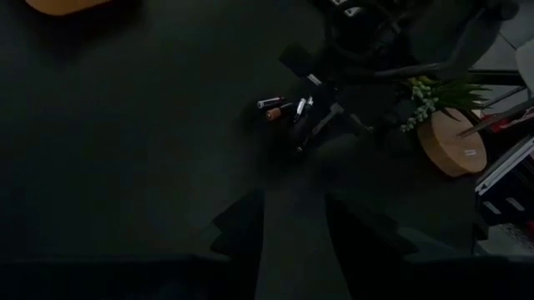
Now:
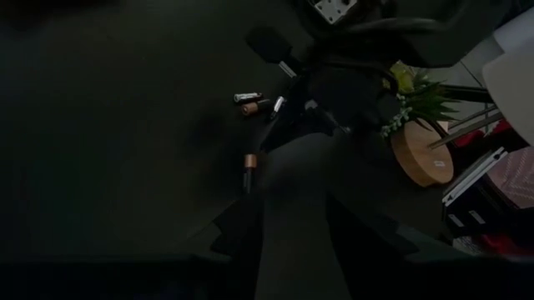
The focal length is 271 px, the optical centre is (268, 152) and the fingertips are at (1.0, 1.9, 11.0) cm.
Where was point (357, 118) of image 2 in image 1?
[378, 120]
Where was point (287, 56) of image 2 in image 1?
[315, 69]
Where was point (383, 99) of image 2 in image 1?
[400, 103]
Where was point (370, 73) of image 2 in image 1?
[388, 83]
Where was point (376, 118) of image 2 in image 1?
[394, 119]
